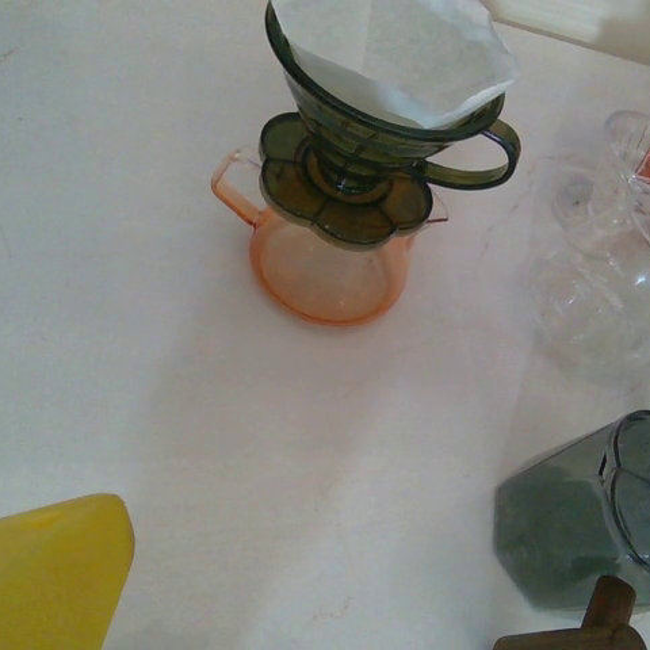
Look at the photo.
- Starting at the camera, which would the arm touch after the longer straight move, the orange carafe seen at 328,272 or the white filter seen at 402,54?
= the orange carafe
- Suppose a laser rangefinder on the camera measures both. Which reflection returns sooner, the orange carafe seen at 328,272 or the white filter seen at 402,54?
= the white filter
- If the gripper moved a little to the left in this view, would it get closer to the orange carafe seen at 328,272?
= yes
